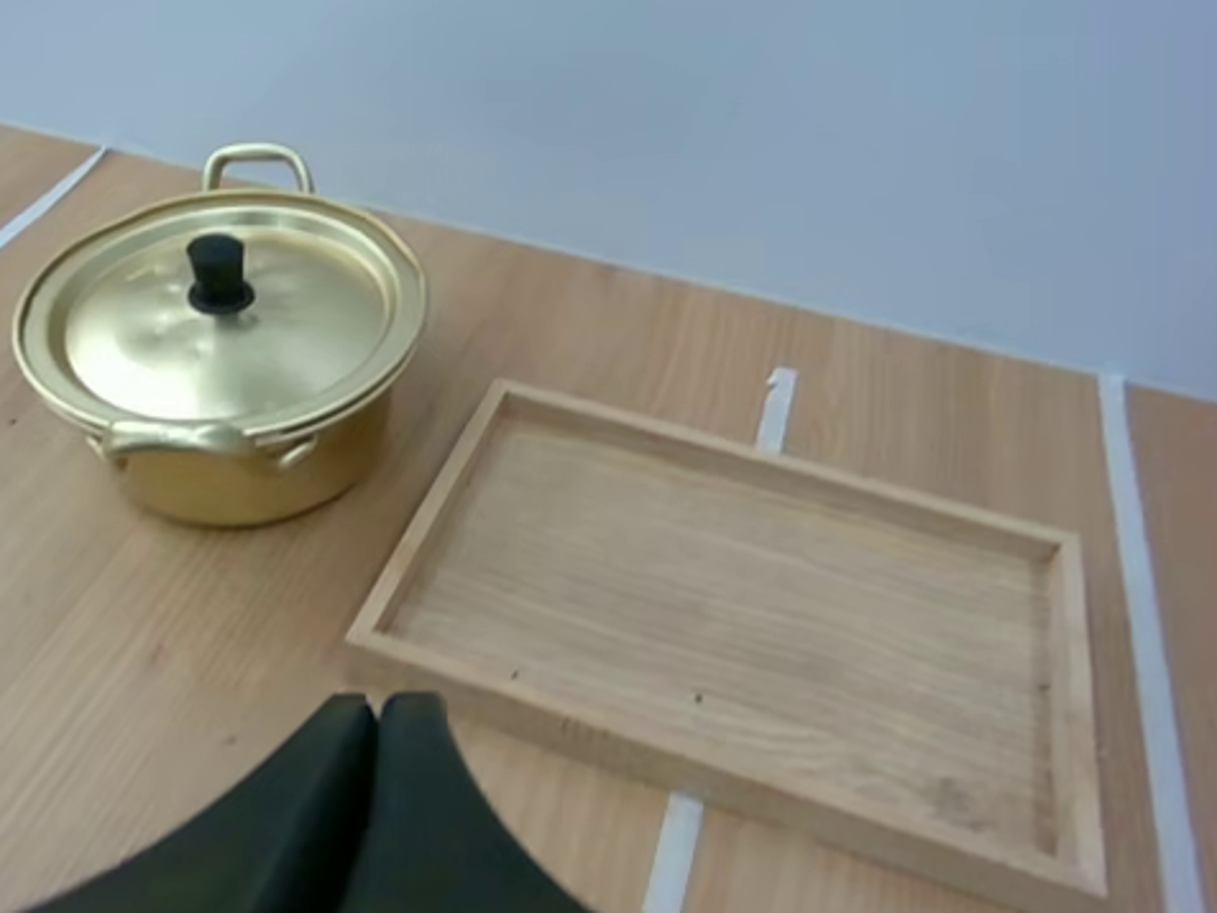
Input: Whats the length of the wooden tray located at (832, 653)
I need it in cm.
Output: 26.4 centimetres
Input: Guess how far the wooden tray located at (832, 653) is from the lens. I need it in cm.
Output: 39.0 centimetres
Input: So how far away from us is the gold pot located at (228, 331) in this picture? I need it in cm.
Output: 40.5 centimetres
